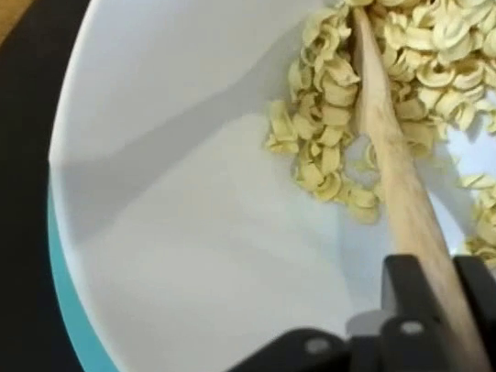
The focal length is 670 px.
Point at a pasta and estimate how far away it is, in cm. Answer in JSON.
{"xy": [468, 51], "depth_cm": 33.9}
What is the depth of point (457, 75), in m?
0.35
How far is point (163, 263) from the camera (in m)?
0.31
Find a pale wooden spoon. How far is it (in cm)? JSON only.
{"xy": [419, 239], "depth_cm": 17.7}
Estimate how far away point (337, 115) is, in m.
0.36
